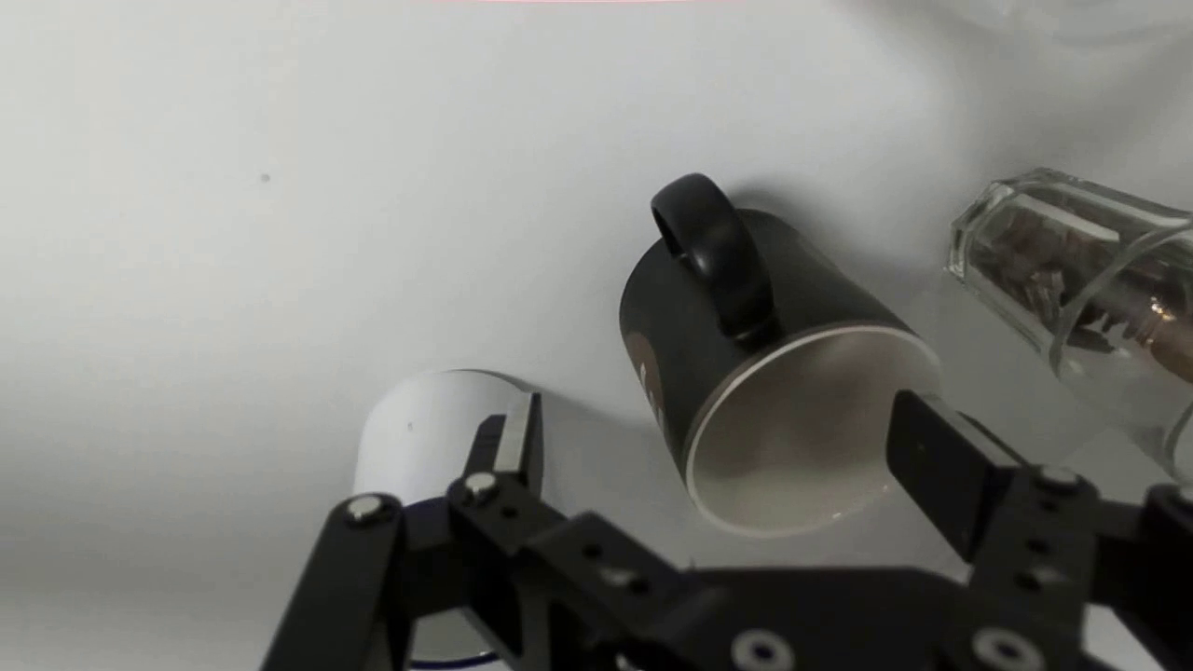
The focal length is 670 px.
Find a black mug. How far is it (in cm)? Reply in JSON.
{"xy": [736, 363], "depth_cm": 19.3}
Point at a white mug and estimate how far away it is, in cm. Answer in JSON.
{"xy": [419, 438], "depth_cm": 24.7}
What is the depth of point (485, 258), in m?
0.25
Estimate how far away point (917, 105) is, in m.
0.26
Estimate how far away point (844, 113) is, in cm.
25.0
